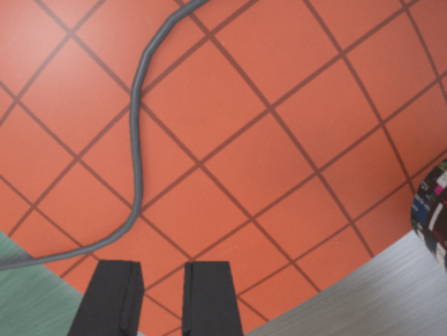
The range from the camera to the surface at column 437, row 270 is 25.1 cm.
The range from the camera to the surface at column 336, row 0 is 15.2 cm.
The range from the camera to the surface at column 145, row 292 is 22.8 cm.
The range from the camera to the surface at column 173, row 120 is 17.4 cm.
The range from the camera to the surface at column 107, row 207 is 19.4 cm.
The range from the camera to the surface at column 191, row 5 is 14.4 cm.
